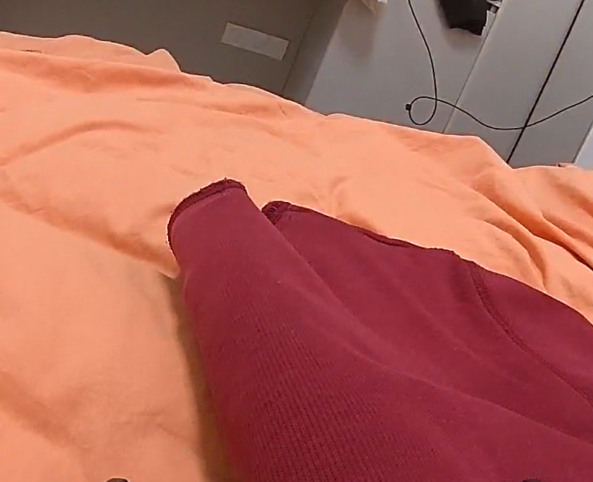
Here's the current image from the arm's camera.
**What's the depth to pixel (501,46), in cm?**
around 181.0 cm

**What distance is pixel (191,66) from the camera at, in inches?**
around 86.7 in

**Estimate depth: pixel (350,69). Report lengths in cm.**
around 179.2 cm

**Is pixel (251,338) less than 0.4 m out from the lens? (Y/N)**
Y

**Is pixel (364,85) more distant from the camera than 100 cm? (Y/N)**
Y

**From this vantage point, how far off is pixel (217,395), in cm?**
around 17.9 cm

